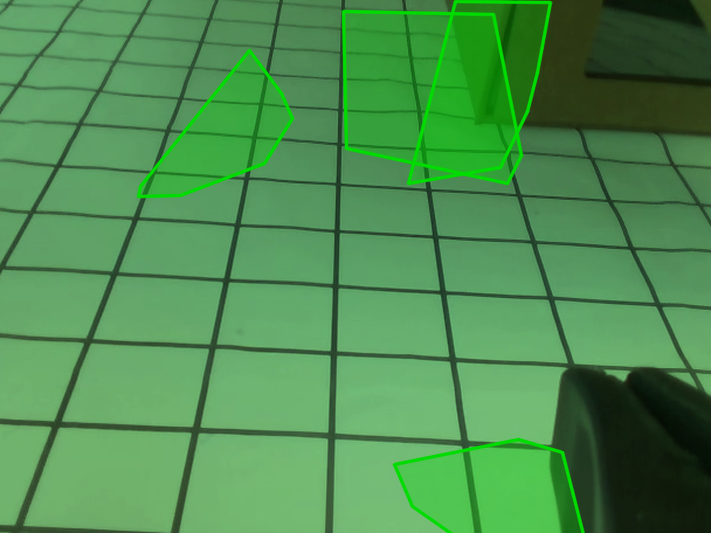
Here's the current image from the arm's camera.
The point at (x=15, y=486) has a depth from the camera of 8.5 in.
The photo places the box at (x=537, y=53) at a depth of 14.5 in.
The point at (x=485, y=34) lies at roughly 15.2 in from the camera.
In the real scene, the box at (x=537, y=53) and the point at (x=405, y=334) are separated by 7.1 in, point to point.
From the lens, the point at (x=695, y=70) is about 15.1 in away.
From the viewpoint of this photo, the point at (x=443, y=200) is 13.5 in away.
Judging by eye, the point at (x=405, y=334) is 10.8 in from the camera.
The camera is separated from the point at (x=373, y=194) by 13.4 in.
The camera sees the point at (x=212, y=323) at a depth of 10.7 in.
